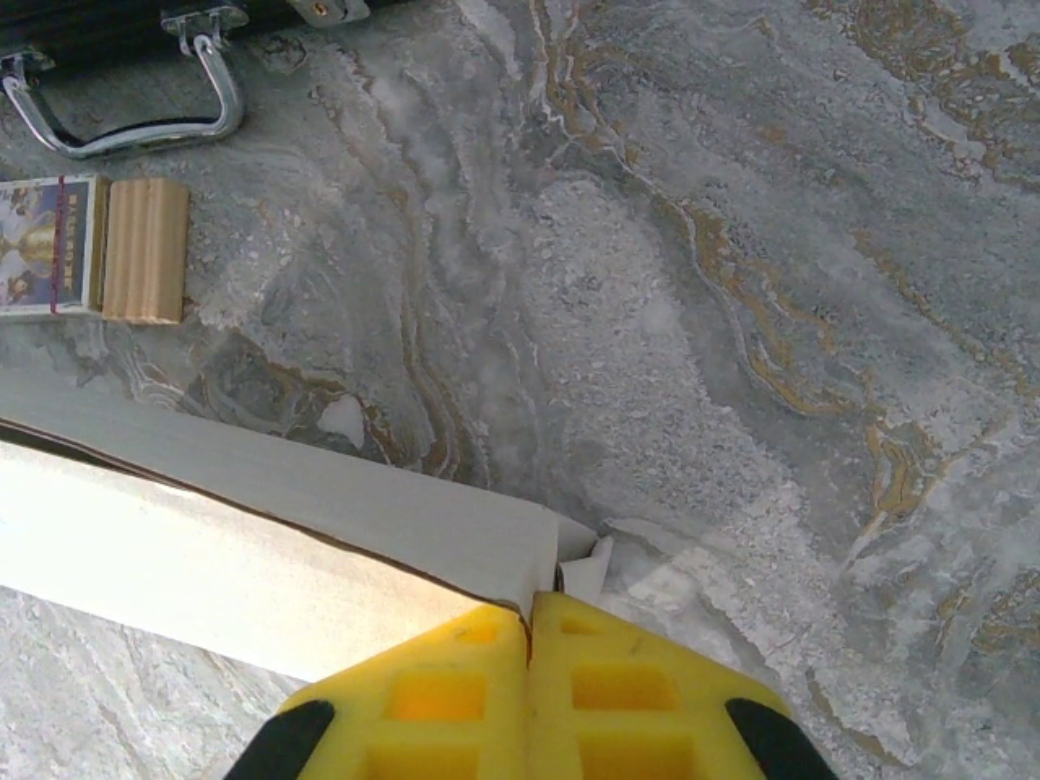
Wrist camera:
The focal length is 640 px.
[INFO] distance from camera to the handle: 10.6 in.
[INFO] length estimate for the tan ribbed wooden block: 2.4 in.
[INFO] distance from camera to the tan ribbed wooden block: 10.3 in.
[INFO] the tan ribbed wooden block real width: 1.2 in.
